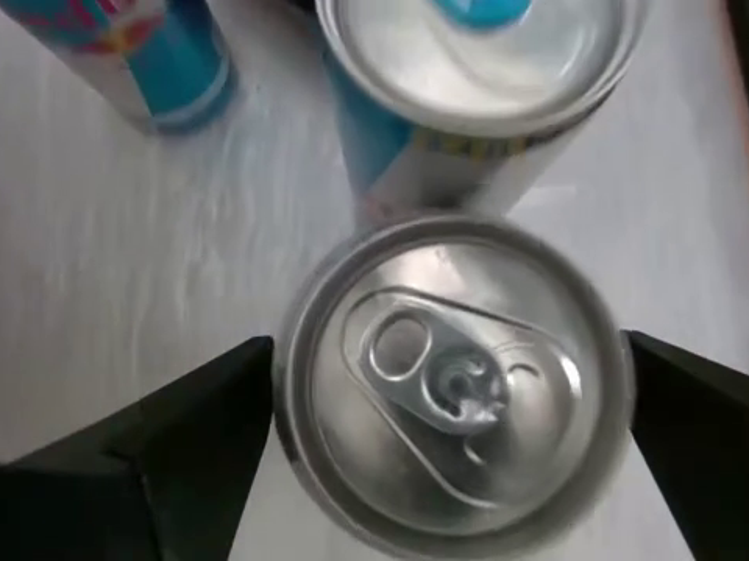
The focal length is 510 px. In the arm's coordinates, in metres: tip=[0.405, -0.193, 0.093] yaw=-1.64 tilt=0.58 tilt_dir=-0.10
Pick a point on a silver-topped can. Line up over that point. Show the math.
Silver-topped can: pixel (454, 376)
Where the gripper would land: (442, 364)
Gap right in the image ≈ -0.001 m
Gap up in the image ≈ -0.003 m
Image right, in the arm's axes = (cos(yaw), sin(yaw)) = (cos(-1.64), sin(-1.64)) = (-0.069, -0.998)
Image up, in the arm's axes = (-sin(yaw), cos(yaw)) = (0.998, -0.069)
Move = gap right × image right + gap up × image up = -0.001 × (-0.069, -0.998) + (-0.003) × (0.998, -0.069) = (-0.003, 0.001) m
New position = tip + move = (0.405, -0.193) + (-0.003, 0.001) = (0.402, -0.192) m
Length of the move = √((-0.003)² + 0.001²) = 0.003 m
Already lined up (within 0.02 m)? 0.003 < 0.02, so yes
